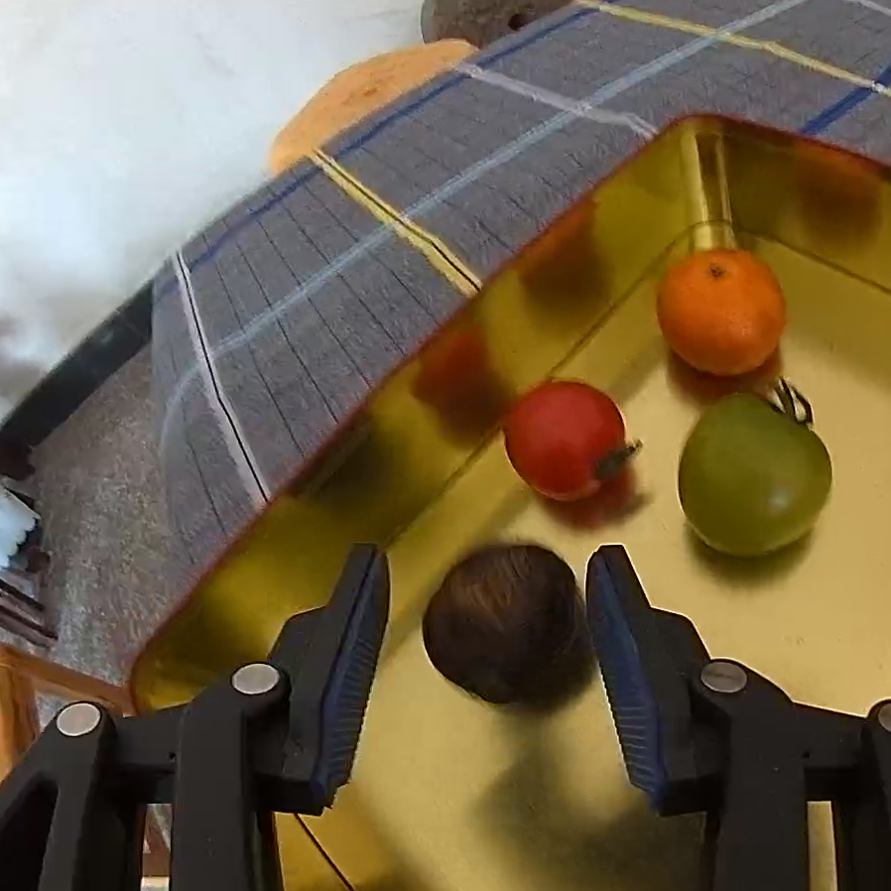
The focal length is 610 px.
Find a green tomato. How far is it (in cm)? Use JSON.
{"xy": [754, 489], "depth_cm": 12.2}
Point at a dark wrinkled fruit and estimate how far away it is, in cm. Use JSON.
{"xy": [506, 638], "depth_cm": 12.2}
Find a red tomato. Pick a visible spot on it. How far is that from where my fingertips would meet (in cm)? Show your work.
Where the fingertips would meet: at (489, 577), depth ~ 12.9 cm
Red tomato: at (566, 440), depth ~ 14.9 cm
Forward = object depth - fingertip depth = 14.9 - 12.9 = 2.0 cm
Right of the fingertips ~ 1.9 cm
Down from the fingertips ~ -2.9 cm
Total distance = sqrt(forward**2 + right**2 + down**2) = sqrt(2.0**2 + 1.9**2 + (-2.9)**2) = 4.0 cm
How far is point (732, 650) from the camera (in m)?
0.13
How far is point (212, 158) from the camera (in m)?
1.34
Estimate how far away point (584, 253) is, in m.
0.17
